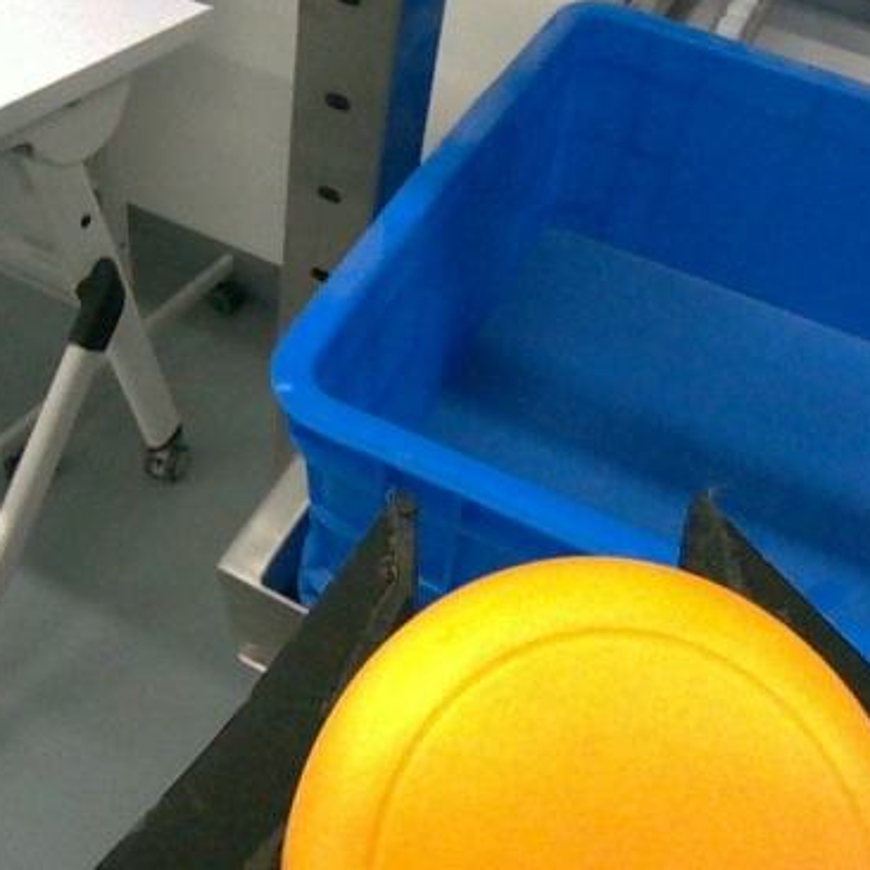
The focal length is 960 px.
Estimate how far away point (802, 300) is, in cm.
55.7
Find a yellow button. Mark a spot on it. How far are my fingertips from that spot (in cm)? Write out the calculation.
Where the fingertips would meet: pixel (542, 537), depth ≈ 10.1 cm
Yellow button: pixel (607, 728), depth ≈ 6.1 cm
Ahead = object depth − fingertip depth = 6.1 − 10.1 = -4.0 cm
Right of the fingertips ≈ 0.1 cm
Down from the fingertips ≈ 0.3 cm
Total distance = √(ahead² + right² + down²) = √((-4.0)² + 0.1² + 0.3²) = 4.0 cm
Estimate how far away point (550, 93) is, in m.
0.507
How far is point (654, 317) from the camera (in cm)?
56.8
